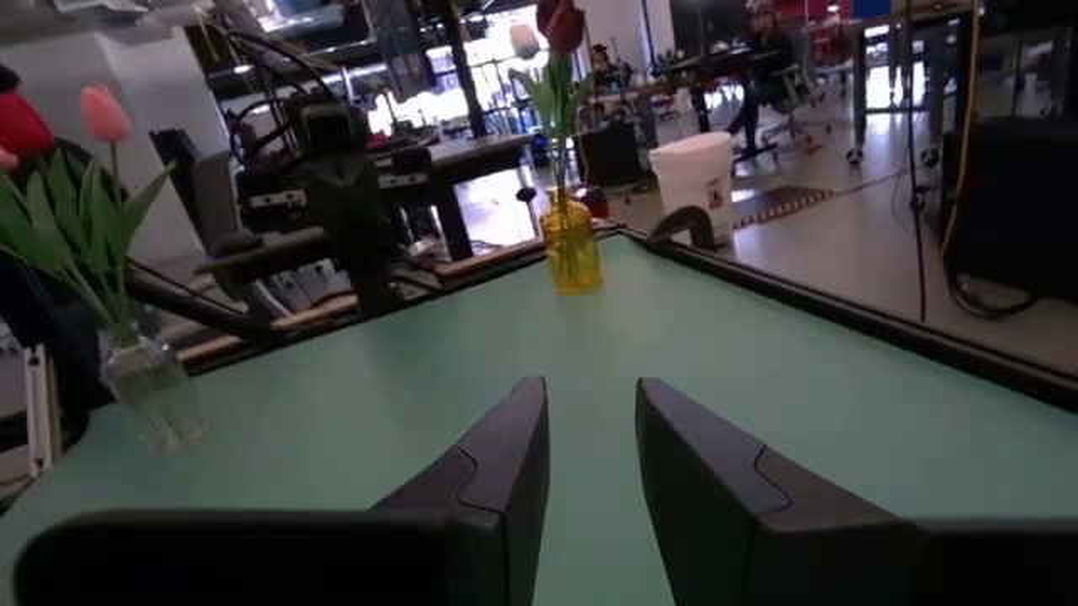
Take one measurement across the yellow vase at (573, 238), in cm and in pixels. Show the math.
Physical size ≈ 6.2 cm
Edge pixels: (544, 245), (594, 234)
Size in pixels = √((594 - 544)² + (245 - 234)²) = 51 px
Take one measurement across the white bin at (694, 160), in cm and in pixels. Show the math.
Physical size ≈ 39.8 cm
Edge pixels: (661, 188), (731, 188)
Size in pixels = 731 - 661 = 70 px
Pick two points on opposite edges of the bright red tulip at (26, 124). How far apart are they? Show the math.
Physical size ≈ 3.9 cm
Edge pixels: (26, 103), (26, 155)
Size in pixels = 155 - 103 = 52 px
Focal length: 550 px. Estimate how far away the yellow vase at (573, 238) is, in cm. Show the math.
Distance = focal length × physical size / size in pixels = 550 × 6.2 / 51 = 66.9 cm
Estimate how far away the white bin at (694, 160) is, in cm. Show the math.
Distance = focal length × physical size / size in pixels = 550 × 39.8 / 70 = 312.7 cm
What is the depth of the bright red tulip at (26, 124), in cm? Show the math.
Distance = focal length × physical size / size in pixels = 550 × 3.9 / 52 = 41.2 cm
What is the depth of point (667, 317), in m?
0.552
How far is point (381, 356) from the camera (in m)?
0.625
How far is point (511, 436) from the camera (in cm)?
7.7
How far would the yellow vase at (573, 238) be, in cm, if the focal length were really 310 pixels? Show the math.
Distance = focal length × physical size / size in pixels = 310 × 6.2 / 51 = 37.7 cm
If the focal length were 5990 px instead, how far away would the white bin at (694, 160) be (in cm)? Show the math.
Distance = focal length × physical size / size in pixels = 5990 × 39.8 / 70 = 3405.7 cm
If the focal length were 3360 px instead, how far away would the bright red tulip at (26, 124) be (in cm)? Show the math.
Distance = focal length × physical size / size in pixels = 3360 × 3.9 / 52 = 252.0 cm
